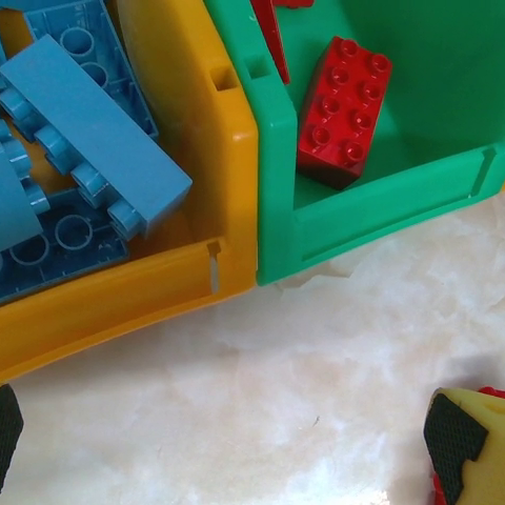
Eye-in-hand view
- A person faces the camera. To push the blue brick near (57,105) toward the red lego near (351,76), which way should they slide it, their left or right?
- Left
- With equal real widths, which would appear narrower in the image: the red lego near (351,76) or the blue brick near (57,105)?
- The red lego
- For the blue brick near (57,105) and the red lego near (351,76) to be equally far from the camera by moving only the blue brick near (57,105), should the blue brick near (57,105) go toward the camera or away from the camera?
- Away from the camera
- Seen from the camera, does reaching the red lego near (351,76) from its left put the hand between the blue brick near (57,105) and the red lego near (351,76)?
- Yes
